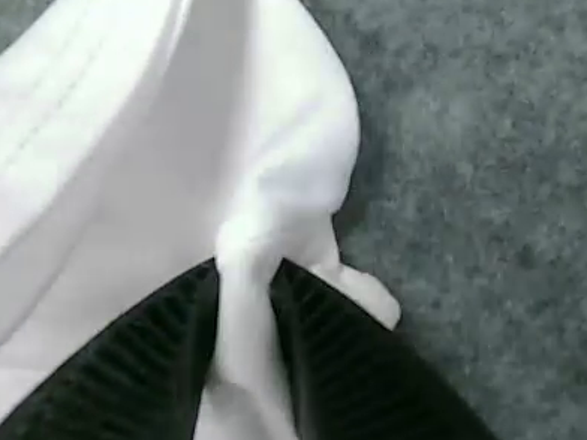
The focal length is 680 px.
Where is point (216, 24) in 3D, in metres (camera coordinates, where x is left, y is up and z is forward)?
(0.014, 0.036, 0.123)

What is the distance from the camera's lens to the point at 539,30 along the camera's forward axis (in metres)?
0.12

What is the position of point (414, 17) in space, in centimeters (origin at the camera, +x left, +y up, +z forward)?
(-2.3, 3.8, 12.6)

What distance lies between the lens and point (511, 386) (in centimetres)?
13.3

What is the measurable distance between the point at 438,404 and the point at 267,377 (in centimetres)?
3.8

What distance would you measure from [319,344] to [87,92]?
61 millimetres

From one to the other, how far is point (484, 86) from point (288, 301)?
0.05 m

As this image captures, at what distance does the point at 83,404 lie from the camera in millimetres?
93

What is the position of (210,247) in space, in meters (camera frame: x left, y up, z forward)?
(0.016, -0.005, 0.128)

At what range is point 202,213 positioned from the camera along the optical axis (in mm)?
127

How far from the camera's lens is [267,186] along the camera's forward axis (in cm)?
12.3

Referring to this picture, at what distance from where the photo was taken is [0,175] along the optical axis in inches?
4.78

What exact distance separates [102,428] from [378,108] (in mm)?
74

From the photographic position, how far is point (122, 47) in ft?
0.40

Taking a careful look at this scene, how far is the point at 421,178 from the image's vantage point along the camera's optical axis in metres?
0.13

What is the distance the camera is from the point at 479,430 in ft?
0.30

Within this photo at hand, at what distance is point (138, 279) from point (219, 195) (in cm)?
2.2

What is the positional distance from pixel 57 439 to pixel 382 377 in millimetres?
45
